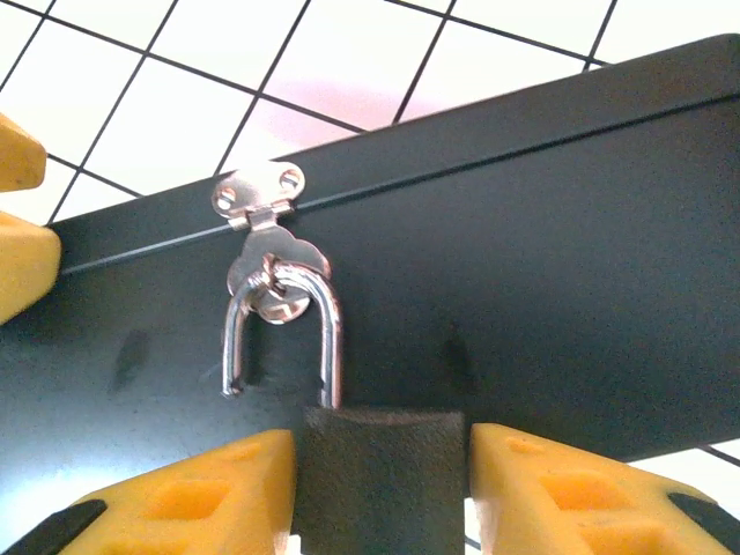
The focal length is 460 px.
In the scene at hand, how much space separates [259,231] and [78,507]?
6.3 cm

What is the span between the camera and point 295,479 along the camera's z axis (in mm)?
89

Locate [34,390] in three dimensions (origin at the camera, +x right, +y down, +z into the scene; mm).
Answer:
(-87, 28, 117)

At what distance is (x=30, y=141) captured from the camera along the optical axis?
0.14 metres

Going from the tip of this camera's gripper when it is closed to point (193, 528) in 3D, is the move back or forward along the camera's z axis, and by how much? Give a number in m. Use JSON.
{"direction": "back", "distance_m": 0.035}

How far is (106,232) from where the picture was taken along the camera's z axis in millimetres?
118

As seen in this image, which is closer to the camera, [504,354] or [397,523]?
[397,523]

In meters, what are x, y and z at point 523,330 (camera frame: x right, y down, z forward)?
(0.035, 0.011, 0.103)

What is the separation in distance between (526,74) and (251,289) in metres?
0.27

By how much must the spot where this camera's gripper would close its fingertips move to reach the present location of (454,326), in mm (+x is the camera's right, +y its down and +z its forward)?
(17, -24, 11)

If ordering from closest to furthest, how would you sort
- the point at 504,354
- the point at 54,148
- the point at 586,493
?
the point at 586,493 → the point at 504,354 → the point at 54,148

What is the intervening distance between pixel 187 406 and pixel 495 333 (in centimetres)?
7.4

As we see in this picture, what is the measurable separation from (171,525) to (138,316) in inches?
2.56

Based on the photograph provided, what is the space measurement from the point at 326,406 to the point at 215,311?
0.117 ft

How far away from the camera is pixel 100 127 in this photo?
0.33 m

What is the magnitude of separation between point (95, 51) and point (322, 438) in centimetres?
38.8

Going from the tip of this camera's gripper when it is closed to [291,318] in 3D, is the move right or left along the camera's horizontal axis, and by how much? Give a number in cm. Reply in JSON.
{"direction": "left", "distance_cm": 2.1}

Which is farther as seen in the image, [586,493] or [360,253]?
[360,253]

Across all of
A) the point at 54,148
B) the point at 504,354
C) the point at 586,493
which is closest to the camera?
the point at 586,493

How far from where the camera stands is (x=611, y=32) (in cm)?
29.5

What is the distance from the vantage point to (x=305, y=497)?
0.09 metres

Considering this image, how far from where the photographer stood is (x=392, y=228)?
109mm

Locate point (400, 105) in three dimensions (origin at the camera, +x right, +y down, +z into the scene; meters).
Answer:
(0.021, -0.118, 0.304)

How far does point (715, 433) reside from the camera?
0.310ft

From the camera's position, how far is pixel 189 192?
0.12 m

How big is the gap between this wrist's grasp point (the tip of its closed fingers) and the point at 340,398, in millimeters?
15
